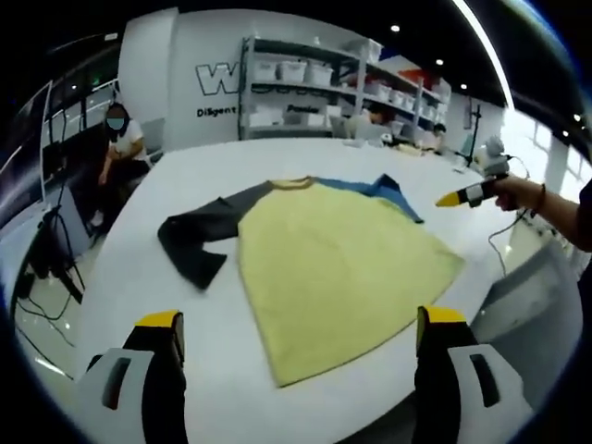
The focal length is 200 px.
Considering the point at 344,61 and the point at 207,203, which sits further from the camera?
the point at 344,61

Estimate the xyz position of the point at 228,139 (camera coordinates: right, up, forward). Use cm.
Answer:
(-97.0, 111.5, 239.4)

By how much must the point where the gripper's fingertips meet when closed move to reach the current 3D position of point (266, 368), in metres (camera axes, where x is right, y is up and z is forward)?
(-0.029, -0.091, 0.023)

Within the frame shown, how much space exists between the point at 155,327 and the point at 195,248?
9.07 inches

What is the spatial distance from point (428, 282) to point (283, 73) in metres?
2.31

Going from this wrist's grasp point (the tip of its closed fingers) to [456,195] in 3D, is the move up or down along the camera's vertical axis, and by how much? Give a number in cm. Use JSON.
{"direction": "up", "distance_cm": 9.7}

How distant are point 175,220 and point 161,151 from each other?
1.79 m

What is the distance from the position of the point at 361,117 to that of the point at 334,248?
1.68m

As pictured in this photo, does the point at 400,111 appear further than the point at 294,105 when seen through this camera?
Yes

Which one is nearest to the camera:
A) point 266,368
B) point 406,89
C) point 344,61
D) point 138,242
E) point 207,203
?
point 266,368

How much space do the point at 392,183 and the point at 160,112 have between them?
2.44 metres

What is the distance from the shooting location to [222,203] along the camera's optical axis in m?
0.39

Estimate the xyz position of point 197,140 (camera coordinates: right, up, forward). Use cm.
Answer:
(-136.2, 107.3, 219.6)

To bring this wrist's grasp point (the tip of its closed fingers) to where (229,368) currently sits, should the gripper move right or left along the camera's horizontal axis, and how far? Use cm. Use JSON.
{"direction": "left", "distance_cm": 6.5}

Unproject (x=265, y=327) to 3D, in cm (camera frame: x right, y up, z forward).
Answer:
(-3.7, -11.5, 18.7)

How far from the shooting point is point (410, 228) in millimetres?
364

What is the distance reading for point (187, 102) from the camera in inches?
73.50

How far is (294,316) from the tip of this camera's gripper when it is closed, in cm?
9.6

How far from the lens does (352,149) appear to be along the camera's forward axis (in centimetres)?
100.2

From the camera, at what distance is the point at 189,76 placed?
5.516ft

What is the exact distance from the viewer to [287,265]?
268mm

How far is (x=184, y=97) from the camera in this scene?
1.81 metres

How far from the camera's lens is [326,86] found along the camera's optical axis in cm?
194.7

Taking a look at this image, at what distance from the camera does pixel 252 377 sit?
0.449 feet

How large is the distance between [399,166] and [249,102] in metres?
1.69

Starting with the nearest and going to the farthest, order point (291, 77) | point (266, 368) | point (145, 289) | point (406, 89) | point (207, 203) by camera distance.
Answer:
point (266, 368) < point (145, 289) < point (207, 203) < point (291, 77) < point (406, 89)
